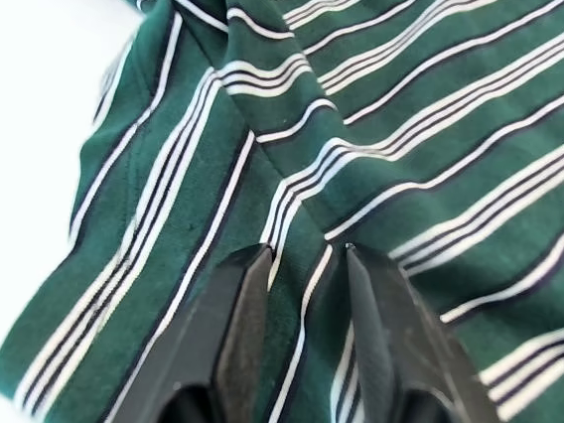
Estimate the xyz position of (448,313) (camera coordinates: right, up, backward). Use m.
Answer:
(0.049, -0.030, -0.085)

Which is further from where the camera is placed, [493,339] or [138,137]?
[138,137]

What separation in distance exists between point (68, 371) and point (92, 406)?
0.01 metres

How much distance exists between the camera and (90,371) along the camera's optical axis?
0.281 feet

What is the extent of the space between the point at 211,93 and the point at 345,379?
10.7 cm

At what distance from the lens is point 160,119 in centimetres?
11.4

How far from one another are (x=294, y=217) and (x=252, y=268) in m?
0.03

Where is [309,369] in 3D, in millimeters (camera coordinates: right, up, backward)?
(8, -47, -88)

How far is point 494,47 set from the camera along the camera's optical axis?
122 millimetres

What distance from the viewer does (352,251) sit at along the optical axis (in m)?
0.08

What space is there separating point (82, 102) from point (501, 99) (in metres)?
0.17

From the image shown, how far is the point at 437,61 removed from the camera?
0.12 m

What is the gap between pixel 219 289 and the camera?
0.07m

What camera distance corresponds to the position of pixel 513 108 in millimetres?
109

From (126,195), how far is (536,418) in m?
0.14

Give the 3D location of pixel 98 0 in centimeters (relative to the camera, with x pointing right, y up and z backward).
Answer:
(-9.5, 10.9, -16.4)

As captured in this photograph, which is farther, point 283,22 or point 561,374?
point 283,22

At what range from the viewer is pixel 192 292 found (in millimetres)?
97

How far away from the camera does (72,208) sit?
107 mm

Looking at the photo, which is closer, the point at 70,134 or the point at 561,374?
the point at 561,374
